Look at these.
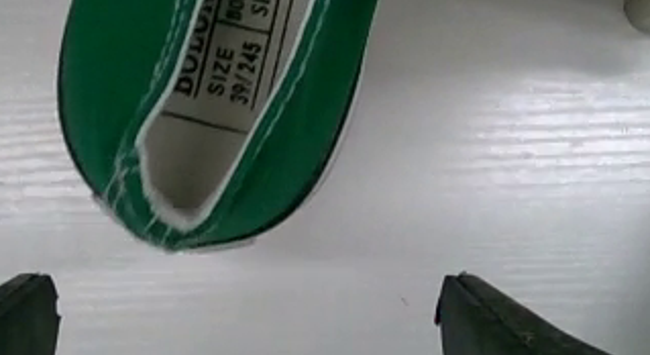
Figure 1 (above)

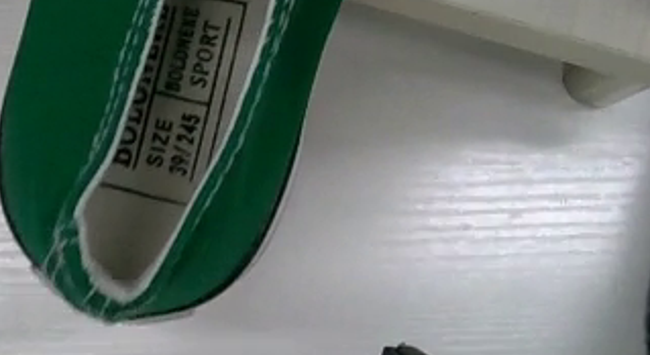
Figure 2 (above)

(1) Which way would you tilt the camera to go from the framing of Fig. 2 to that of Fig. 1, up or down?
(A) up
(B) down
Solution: (B)
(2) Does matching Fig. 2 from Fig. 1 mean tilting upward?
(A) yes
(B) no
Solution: (A)
